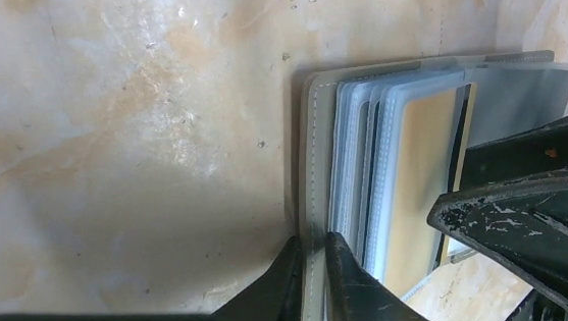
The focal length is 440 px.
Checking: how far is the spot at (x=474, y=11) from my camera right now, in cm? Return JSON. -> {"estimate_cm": 18.3}
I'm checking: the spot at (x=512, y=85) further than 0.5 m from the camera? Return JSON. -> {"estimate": false}
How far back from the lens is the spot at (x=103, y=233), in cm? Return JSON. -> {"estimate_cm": 10.8}
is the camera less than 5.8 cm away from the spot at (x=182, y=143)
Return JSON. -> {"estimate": false}
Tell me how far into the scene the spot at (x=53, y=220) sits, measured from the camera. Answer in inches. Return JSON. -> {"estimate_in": 4.0}
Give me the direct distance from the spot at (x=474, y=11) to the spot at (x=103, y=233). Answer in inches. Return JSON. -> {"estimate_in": 6.5}
